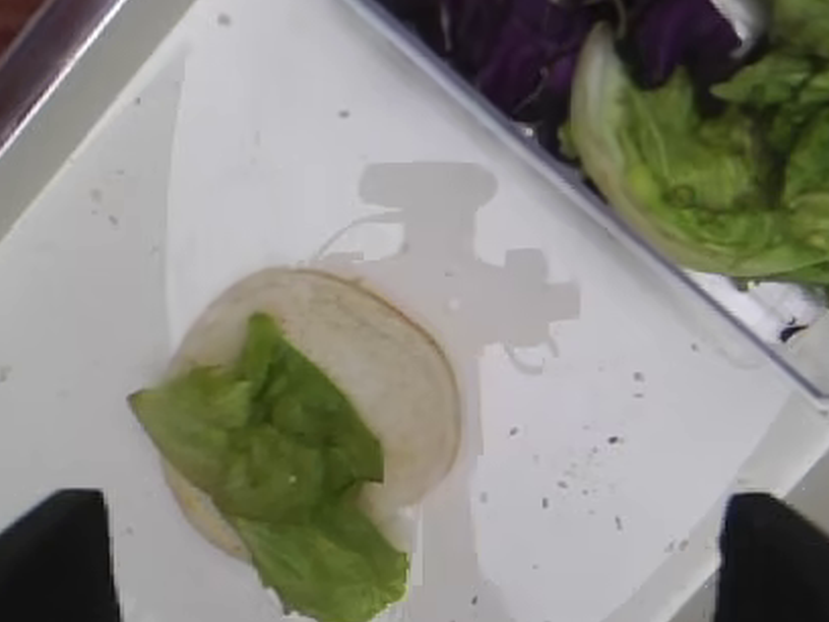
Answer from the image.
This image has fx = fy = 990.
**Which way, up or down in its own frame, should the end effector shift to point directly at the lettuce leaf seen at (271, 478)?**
It's down in the gripper's frame.

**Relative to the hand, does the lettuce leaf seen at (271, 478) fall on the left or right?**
Left, no doubt.

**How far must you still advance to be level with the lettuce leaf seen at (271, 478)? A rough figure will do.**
143 mm along the approach axis.

